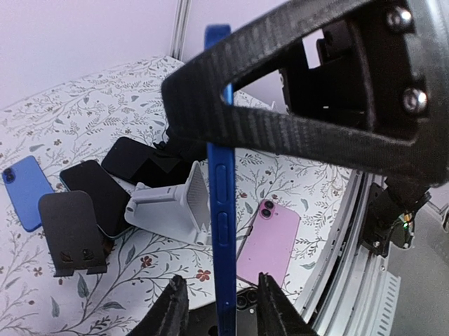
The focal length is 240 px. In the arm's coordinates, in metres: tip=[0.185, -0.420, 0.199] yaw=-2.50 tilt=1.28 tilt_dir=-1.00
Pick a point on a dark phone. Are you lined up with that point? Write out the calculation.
Dark phone: at (203, 322)
Spot straight below the gripper: (223, 285)
Offset right in the image: about 0.022 m, after correcting for the viewing angle (in raw pixels, the point is left of the landing spot)
Offset up in the image: about 0.015 m, after correcting for the viewing angle (in raw pixels, the point is below the landing spot)
Image right, in the arm's axes = (cos(yaw), sin(yaw)) = (cos(-2.50), sin(-2.50)) = (-0.801, -0.598)
Image up, in the arm's axes = (-sin(yaw), cos(yaw)) = (0.598, -0.801)
Move = offset right * image right + offset up * image up = 0.022 * (-0.801, -0.598) + 0.015 * (0.598, -0.801) = (-0.009, -0.025) m
Target = tip + move = (0.185, -0.420) + (-0.009, -0.025) = (0.176, -0.445) m
Distance to move = sqrt((-0.009)^2 + (-0.025)^2) = 0.027 m
Lined up (within 0.02 m)? 0.027 >= 0.02, so no
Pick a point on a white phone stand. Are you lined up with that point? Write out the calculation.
White phone stand: at (173, 211)
Spot straight below the gripper: (223, 285)
Offset right in the image: about -0.027 m
Offset up in the image: about 0.135 m
Image right, in the arm's axes = (cos(yaw), sin(yaw)) = (cos(-2.50), sin(-2.50)) = (-0.801, -0.598)
Image up, in the arm's axes = (-sin(yaw), cos(yaw)) = (0.598, -0.801)
Move = offset right * image right + offset up * image up = -0.027 * (-0.801, -0.598) + 0.135 * (0.598, -0.801) = (0.102, -0.092) m
Target = tip + move = (0.185, -0.420) + (0.102, -0.092) = (0.287, -0.512) m
Distance to move = sqrt(0.102^2 + (-0.092)^2) = 0.137 m
Lined up (within 0.02 m)? 0.137 >= 0.02, so no
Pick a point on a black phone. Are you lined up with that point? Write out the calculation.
Black phone: at (86, 176)
Spot straight below the gripper: (223, 285)
Offset right in the image: about -0.170 m
Offset up in the image: about 0.192 m
Image right, in the arm's axes = (cos(yaw), sin(yaw)) = (cos(-2.50), sin(-2.50)) = (-0.801, -0.598)
Image up, in the arm's axes = (-sin(yaw), cos(yaw)) = (0.598, -0.801)
Move = offset right * image right + offset up * image up = -0.170 * (-0.801, -0.598) + 0.192 * (0.598, -0.801) = (0.251, -0.052) m
Target = tip + move = (0.185, -0.420) + (0.251, -0.052) = (0.436, -0.472) m
Distance to move = sqrt(0.251^2 + (-0.052)^2) = 0.256 m
Lined up (within 0.02 m)? 0.256 >= 0.02, so no
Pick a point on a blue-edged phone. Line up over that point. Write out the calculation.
Blue-edged phone: at (25, 181)
Spot straight below the gripper: (223, 285)
Offset right in the image: about -0.278 m
Offset up in the image: about 0.163 m
Image right, in the arm's axes = (cos(yaw), sin(yaw)) = (cos(-2.50), sin(-2.50)) = (-0.801, -0.598)
Image up, in the arm's axes = (-sin(yaw), cos(yaw)) = (0.598, -0.801)
Move = offset right * image right + offset up * image up = -0.278 * (-0.801, -0.598) + 0.163 * (0.598, -0.801) = (0.320, 0.036) m
Target = tip + move = (0.185, -0.420) + (0.320, 0.036) = (0.505, -0.384) m
Distance to move = sqrt(0.320^2 + 0.036^2) = 0.322 m
Lined up before moving (within 0.02 m)? 0.322 >= 0.02, so no
